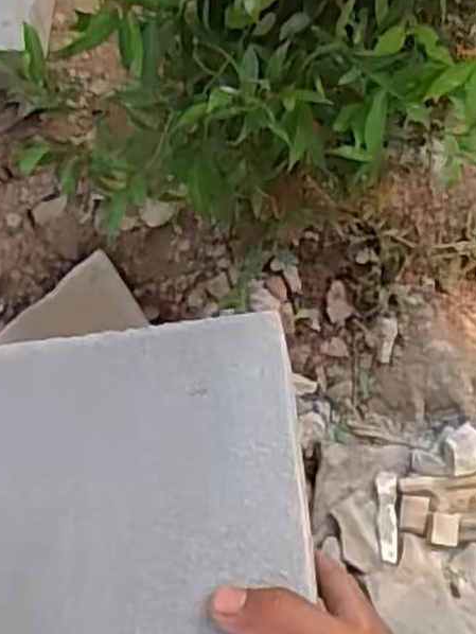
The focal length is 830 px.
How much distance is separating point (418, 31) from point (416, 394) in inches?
31.92

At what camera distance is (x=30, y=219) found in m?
1.253

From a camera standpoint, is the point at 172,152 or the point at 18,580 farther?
the point at 172,152

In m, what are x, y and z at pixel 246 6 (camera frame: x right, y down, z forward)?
(0.006, -0.217, 0.560)

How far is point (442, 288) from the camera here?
1320 mm

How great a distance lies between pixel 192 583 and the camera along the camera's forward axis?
15.88 inches

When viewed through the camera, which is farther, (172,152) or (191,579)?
(172,152)

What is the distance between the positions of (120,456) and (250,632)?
10.5cm

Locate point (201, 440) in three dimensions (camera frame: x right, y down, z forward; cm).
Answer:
(-1.7, 6.0, 43.1)

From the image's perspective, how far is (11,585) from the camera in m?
0.418

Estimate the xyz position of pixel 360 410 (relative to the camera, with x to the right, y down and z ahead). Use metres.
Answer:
(0.194, 0.142, 1.335)

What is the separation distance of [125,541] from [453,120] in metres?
0.494

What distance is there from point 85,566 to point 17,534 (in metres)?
0.038

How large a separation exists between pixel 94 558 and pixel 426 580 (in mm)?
967

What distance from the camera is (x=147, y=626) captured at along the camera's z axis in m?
0.400

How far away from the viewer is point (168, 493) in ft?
1.386

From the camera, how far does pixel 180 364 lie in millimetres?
445

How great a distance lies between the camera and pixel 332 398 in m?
1.331

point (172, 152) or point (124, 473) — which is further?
point (172, 152)

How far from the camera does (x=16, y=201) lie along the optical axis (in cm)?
124.7

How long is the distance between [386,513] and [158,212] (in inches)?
22.79
